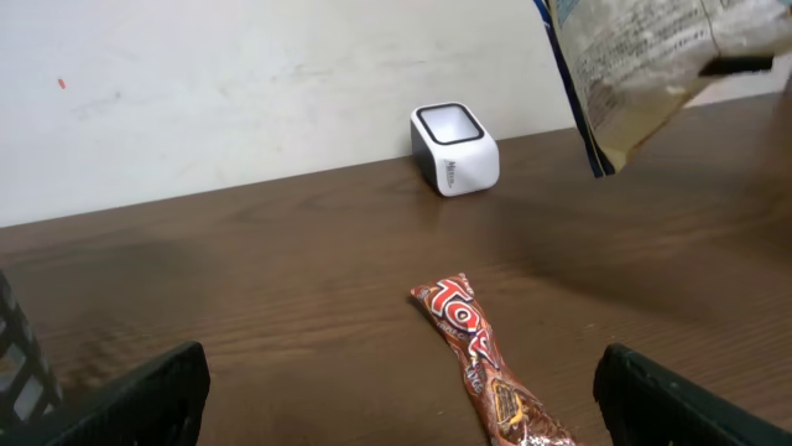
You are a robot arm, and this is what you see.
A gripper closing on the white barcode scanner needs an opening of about 0.107 m.
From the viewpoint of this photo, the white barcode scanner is 0.496 m away.
